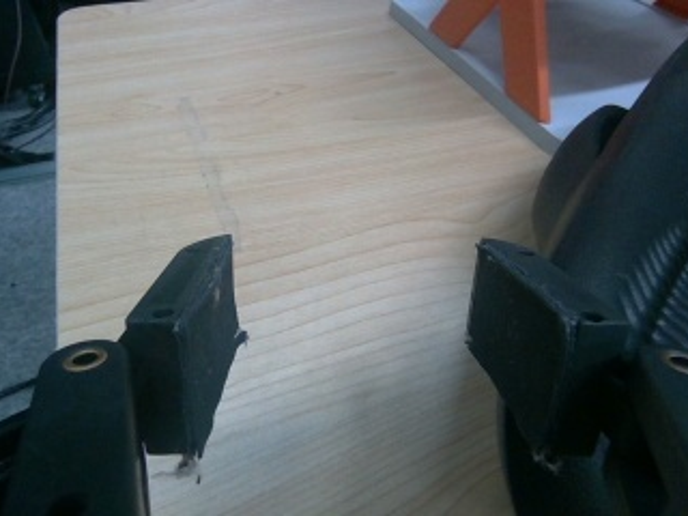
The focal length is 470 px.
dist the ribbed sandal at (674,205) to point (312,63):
27.2 centimetres.
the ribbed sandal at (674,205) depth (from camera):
15.5 centimetres.
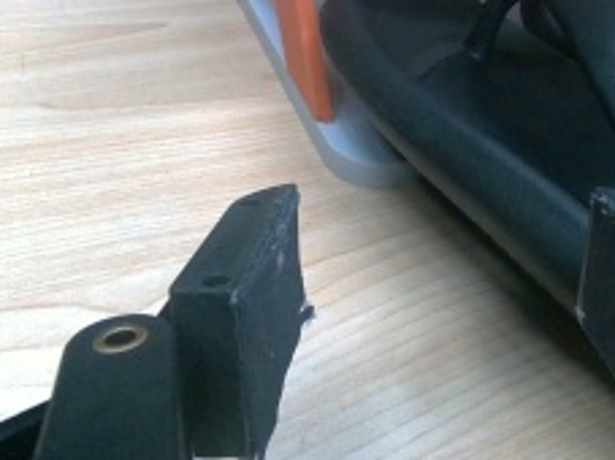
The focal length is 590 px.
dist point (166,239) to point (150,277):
1.6 centimetres.
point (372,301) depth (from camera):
19.1 centimetres.
